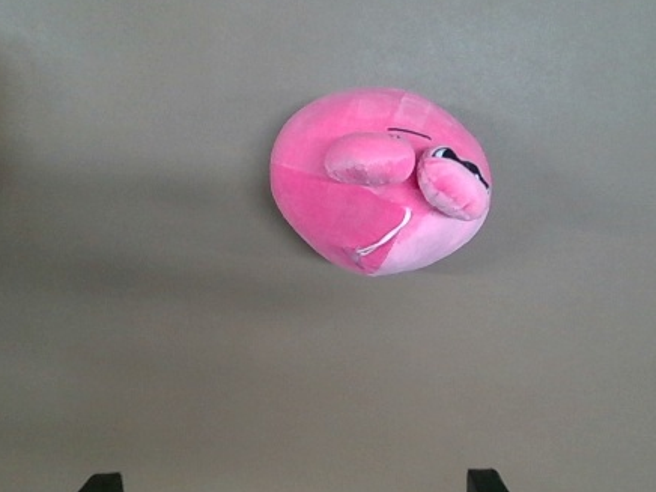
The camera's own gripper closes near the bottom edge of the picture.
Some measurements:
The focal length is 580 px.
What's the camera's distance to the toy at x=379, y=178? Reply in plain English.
The toy at x=379, y=178 sits about 38.1 centimeters away.

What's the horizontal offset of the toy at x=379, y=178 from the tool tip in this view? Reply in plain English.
4.3 centimeters to the right or so.

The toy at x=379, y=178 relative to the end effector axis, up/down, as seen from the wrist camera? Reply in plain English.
Around 9.4 centimeters up, I think.

